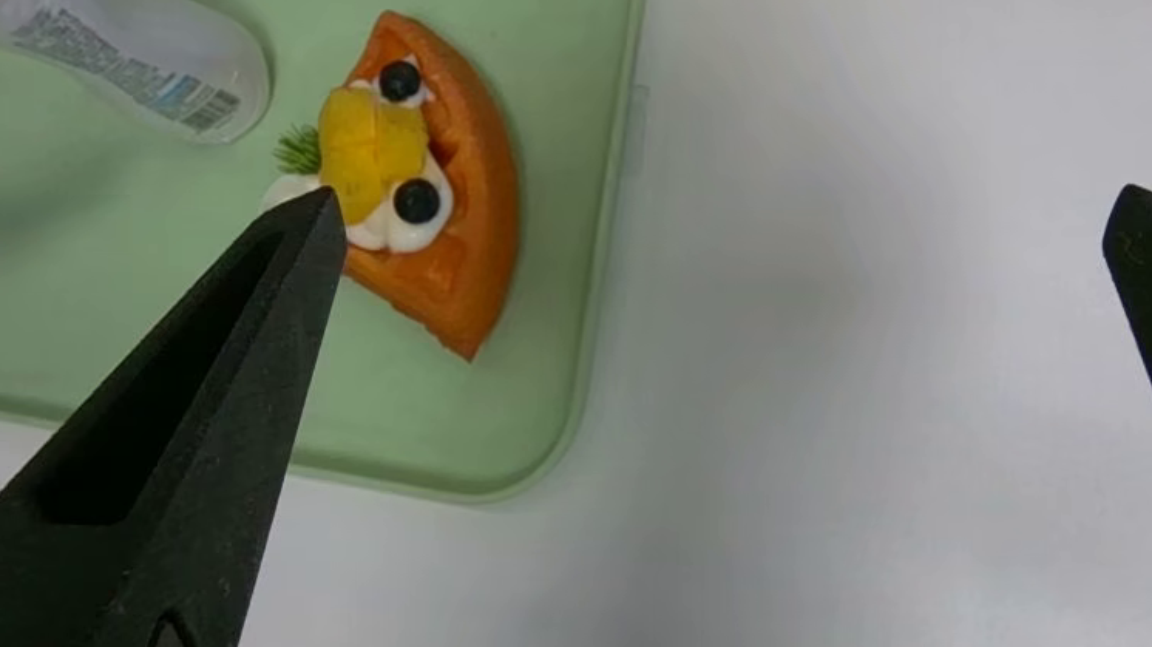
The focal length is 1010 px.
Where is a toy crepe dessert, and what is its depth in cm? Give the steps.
Pixel: (403, 145)
Edges: (324, 99), (515, 254)
Apparent size = sqrt((515 - 324)**2 + (254 - 99)**2) = 246 px
Real size ~ 7.2 cm
Depth = focal length * real size / apparent size = 1010 * 7.2 / 246 = 29.6 cm
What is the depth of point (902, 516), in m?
0.288
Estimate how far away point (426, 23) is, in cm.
35.7
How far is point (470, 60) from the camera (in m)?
0.350
